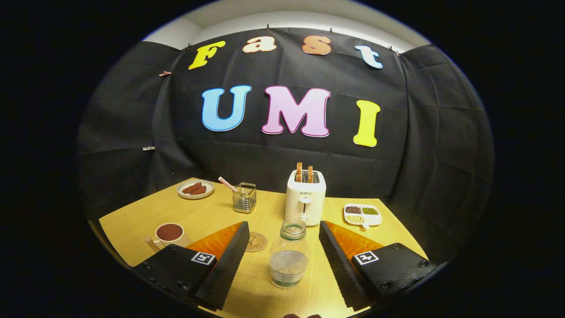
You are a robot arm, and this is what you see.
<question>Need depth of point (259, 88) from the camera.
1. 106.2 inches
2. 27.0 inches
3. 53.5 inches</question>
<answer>2</answer>
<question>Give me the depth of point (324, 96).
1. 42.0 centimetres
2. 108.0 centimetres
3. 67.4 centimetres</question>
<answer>3</answer>
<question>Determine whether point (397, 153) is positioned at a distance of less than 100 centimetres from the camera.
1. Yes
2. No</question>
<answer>1</answer>
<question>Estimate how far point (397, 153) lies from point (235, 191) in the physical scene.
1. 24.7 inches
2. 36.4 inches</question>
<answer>2</answer>
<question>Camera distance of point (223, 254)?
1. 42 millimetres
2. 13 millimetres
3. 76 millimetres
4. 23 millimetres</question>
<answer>3</answer>
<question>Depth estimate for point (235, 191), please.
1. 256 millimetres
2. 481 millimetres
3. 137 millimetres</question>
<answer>2</answer>
